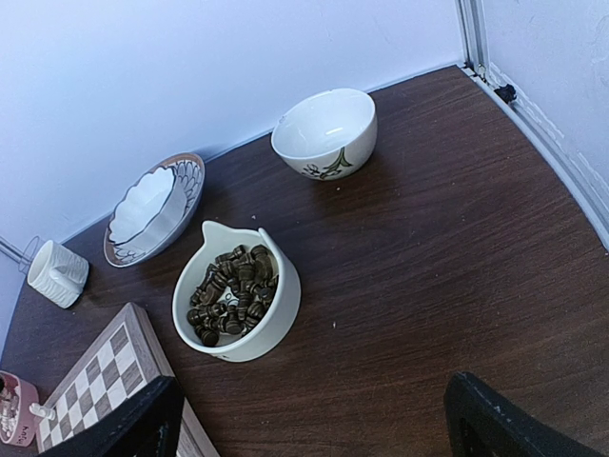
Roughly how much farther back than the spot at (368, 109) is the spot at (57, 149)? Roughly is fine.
6 inches
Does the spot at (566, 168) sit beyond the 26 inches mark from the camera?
no
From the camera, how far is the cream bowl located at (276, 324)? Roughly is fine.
10 inches
